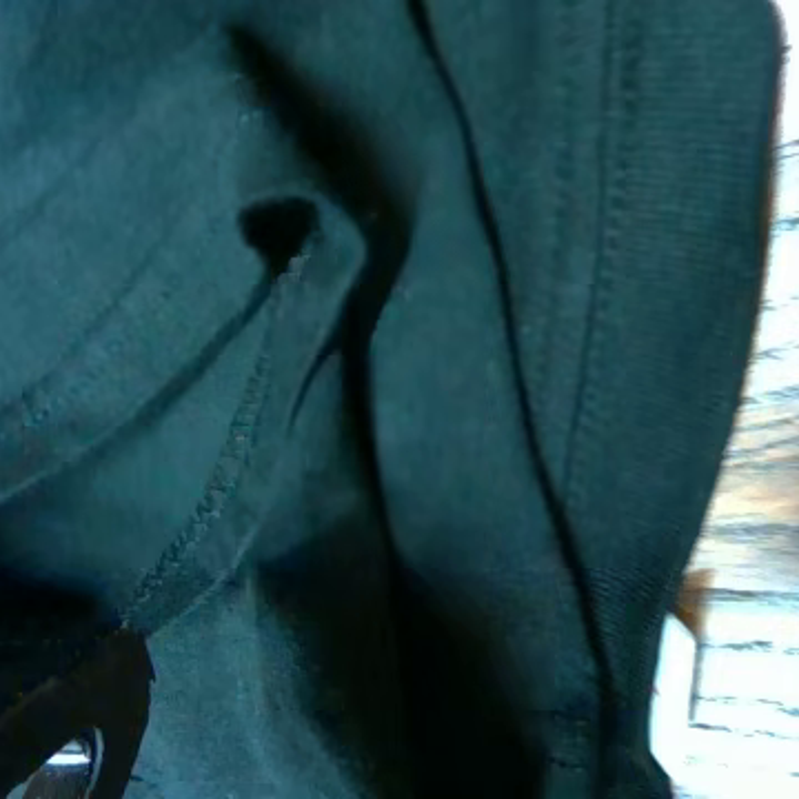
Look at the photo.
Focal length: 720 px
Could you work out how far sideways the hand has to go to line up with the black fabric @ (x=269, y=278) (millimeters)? 31 to the left
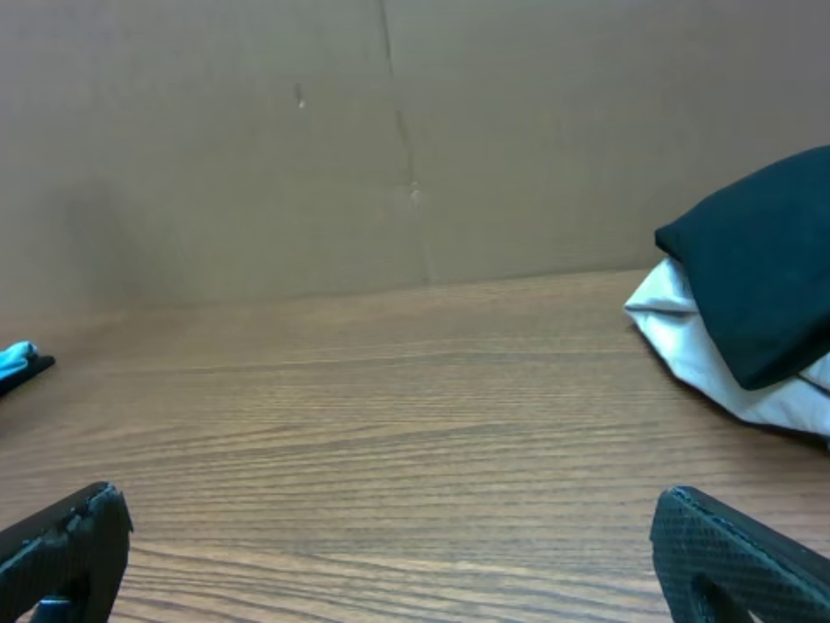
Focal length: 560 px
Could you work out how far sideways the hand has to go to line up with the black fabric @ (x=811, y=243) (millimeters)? 224 to the right
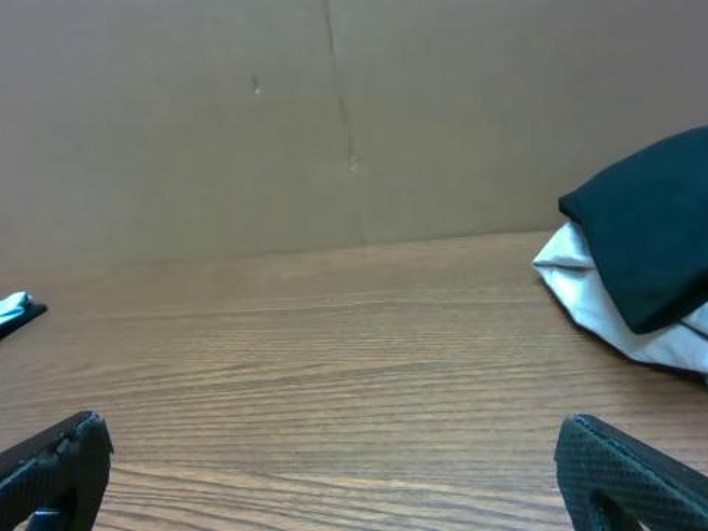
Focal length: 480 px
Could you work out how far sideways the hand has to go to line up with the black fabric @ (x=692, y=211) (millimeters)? 223 to the right
